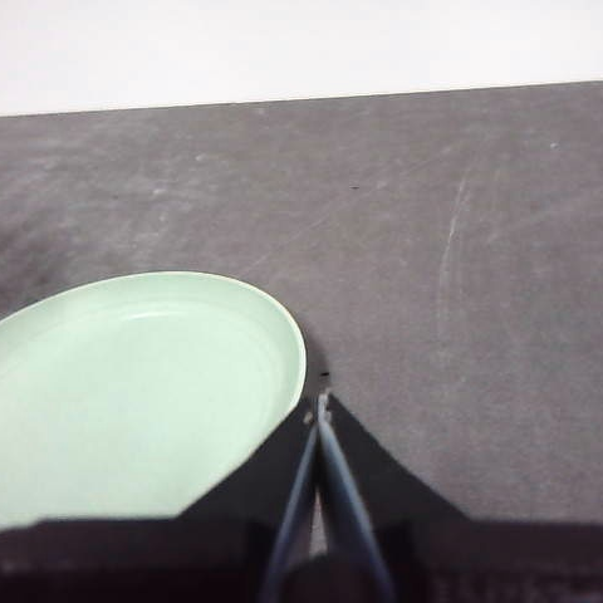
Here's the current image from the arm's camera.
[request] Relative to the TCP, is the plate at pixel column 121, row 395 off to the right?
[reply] No
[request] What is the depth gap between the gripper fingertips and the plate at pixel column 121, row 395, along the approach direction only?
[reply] 15.3 centimeters
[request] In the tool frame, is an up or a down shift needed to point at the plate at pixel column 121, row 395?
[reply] Down
